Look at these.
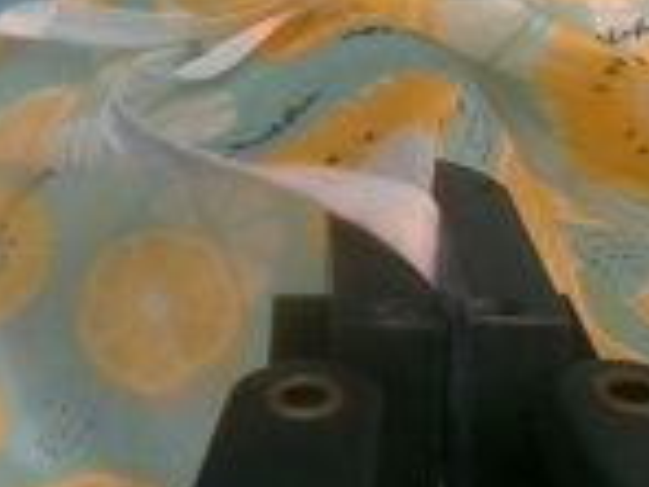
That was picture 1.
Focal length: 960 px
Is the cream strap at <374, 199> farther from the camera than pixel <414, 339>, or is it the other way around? the cream strap at <374, 199>
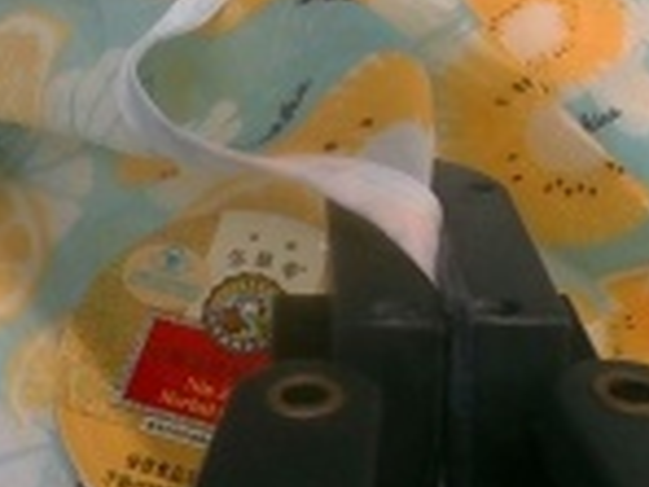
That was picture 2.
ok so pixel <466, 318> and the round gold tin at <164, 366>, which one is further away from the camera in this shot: the round gold tin at <164, 366>
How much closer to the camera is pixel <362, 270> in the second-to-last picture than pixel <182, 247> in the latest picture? 111 millimeters
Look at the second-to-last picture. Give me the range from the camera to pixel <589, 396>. 73 millimeters
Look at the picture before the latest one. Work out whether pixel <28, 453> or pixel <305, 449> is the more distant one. pixel <28, 453>
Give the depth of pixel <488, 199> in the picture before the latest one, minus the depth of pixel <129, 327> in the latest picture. -84 millimeters
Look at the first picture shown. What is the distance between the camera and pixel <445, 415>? 85 millimeters
